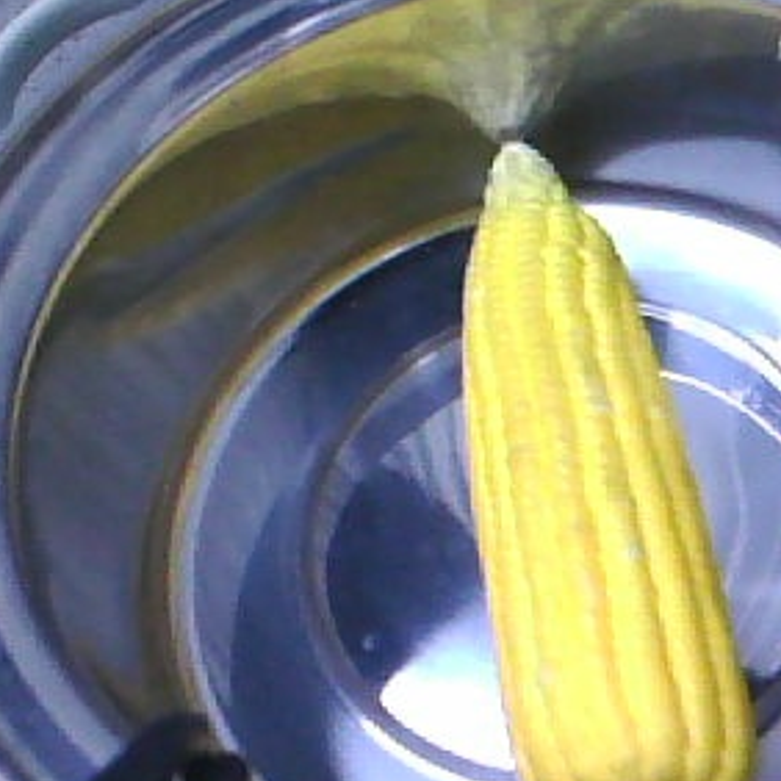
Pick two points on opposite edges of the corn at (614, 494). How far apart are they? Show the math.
Real size ≈ 4.6 cm
Endpoints: (476, 524), (693, 478)
Size in the image = √((693 − 476)² + (524 − 478)²) = 222 px
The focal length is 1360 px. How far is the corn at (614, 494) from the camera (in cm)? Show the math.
Distance = focal length × real size ÷ size in the image = 1360 × 4.6 ÷ 222 = 28.2 cm
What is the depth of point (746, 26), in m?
0.296
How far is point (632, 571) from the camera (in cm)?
26.3
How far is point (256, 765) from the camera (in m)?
0.303
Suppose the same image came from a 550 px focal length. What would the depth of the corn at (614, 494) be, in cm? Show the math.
Distance = focal length × real size ÷ size in the image = 550 × 4.6 ÷ 222 = 11.4 cm
